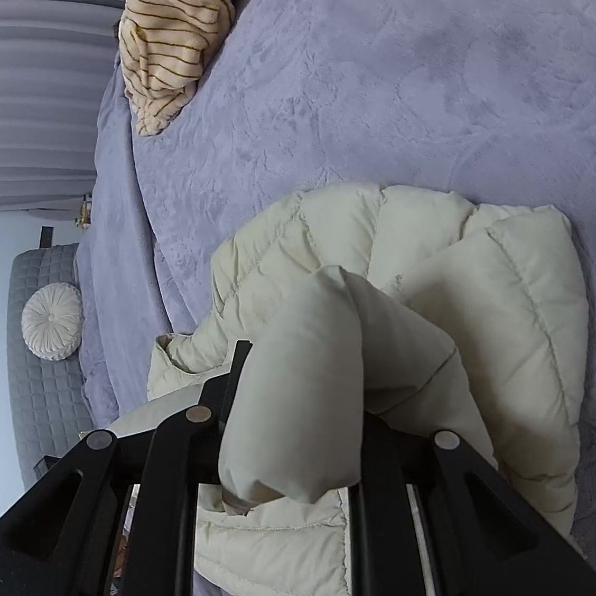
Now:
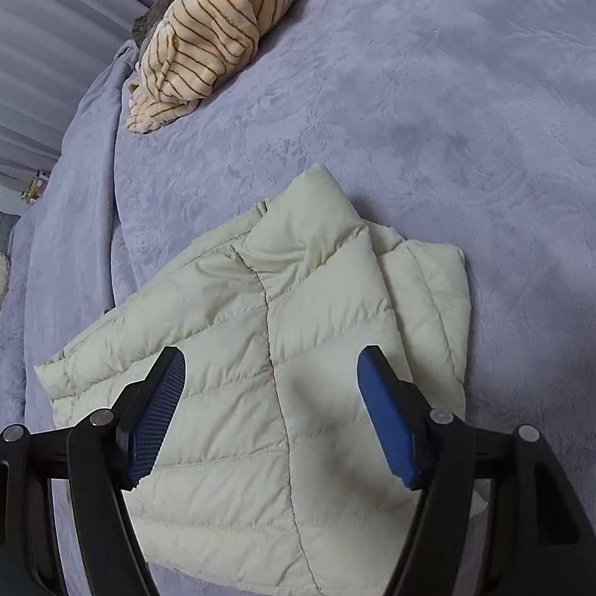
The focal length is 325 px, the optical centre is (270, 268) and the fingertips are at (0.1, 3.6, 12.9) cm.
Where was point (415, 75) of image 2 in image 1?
out of view
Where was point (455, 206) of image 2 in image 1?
[537, 138]
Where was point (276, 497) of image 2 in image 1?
[330, 577]
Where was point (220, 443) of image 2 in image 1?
[271, 513]
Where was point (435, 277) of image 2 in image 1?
[538, 277]
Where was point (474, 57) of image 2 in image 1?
out of view
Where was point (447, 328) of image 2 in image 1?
[560, 360]
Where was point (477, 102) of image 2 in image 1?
out of view
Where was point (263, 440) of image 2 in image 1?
[315, 516]
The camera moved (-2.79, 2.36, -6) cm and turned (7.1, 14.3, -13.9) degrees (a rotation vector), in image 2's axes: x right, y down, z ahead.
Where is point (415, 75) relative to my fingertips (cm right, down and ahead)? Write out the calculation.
In image 1: out of view, so can't triangulate
Estimated depth: about 19.4 cm
Right of the camera: about 10.8 cm
Down from the camera: about -14.4 cm
From the fingertips = (right, down, depth) - fingertips = (10.8, -14.4, 19.4) - (0.1, 3.6, 12.9) = (10.7, -18.0, 6.5) cm
Between the fingers? no
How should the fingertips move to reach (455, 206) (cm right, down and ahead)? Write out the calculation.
In image 1: (537, 138)
Lens distortion: noticeable, but triangulation still works here
Corrected for the turn = (537, 138) rotated by (-7.1, -14.3, 13.9) degrees = (432, 245)
Disparity in y = 245 - 206 = 39 px
Pixels from centre = 245 - 268 = -23 px
Depth = (focal length * move down - pixels from centre * move ahead) / disparity = (325 * 2.36 - (-23) * (-6)) / 39 = (767 - 138) / 39 = 629 / 39 = 16.1 cm
Right of the camera: about 10.5 cm
Down from the camera: about -3.5 cm
From the fingertips = (right, down, depth) - fingertips = (10.5, -3.5, 16.1) - (0.1, 3.6, 12.9) = (10.4, -7.1, 3.2) cm
Between the fingers? no
